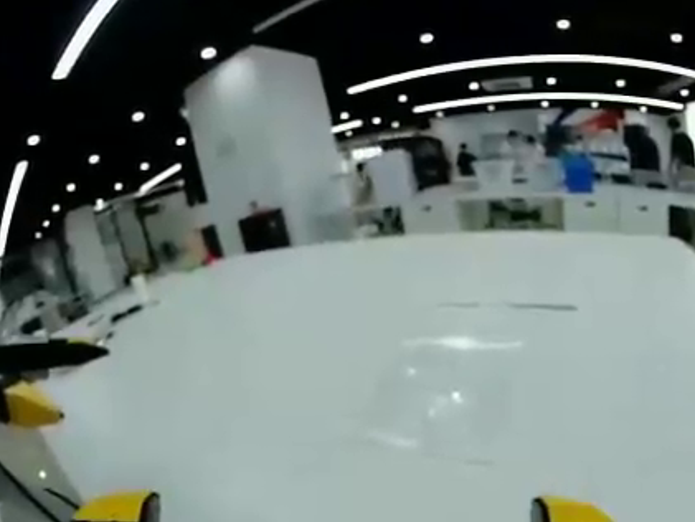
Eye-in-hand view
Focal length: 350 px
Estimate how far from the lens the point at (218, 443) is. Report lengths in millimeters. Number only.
325
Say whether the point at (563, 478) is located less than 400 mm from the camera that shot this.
yep
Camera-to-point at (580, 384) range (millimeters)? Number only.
299
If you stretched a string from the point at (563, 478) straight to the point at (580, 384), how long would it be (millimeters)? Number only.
133
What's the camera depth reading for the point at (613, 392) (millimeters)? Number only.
270
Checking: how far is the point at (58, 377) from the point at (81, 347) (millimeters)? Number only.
551
